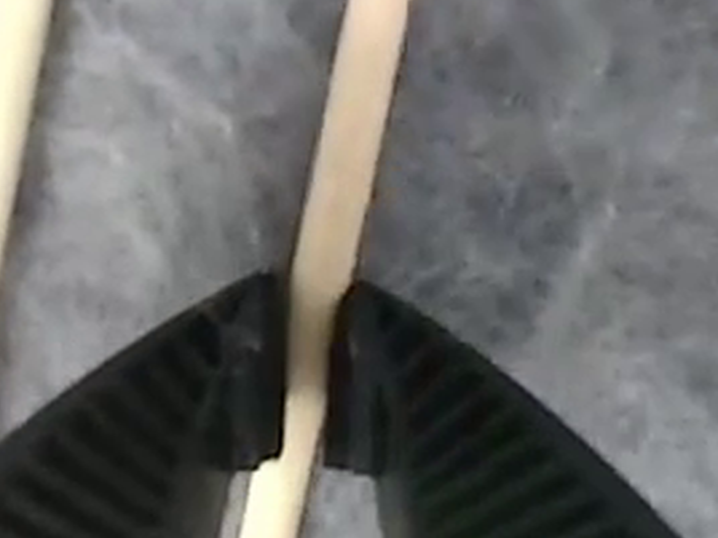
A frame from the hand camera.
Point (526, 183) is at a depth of 11.9 cm.
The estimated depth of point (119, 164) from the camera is 12.1 cm.
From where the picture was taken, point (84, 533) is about 9.5 cm away.
